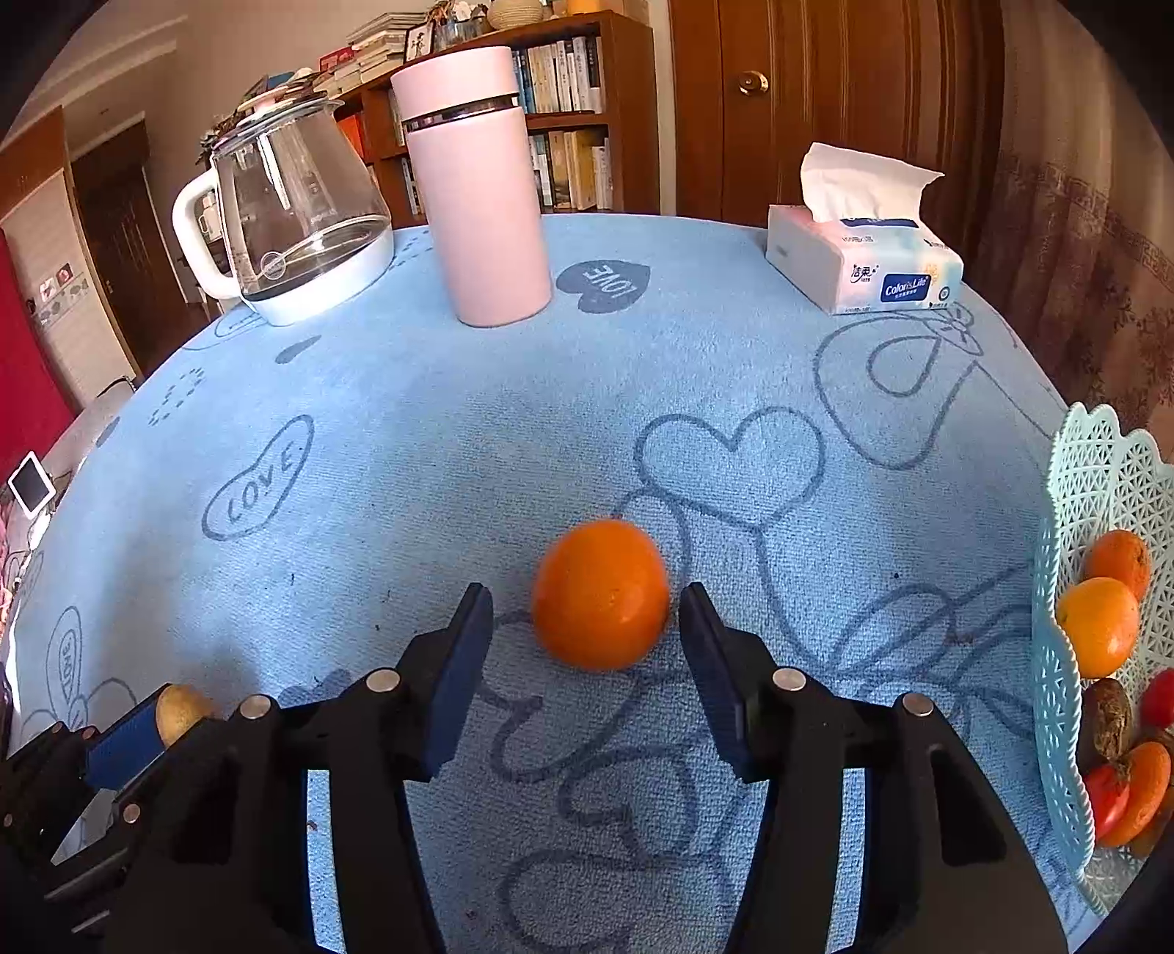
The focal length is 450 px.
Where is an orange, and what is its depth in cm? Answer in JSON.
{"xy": [600, 593], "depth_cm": 10.7}
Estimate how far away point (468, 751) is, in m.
0.108
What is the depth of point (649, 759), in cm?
10.3
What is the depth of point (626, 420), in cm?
18.4
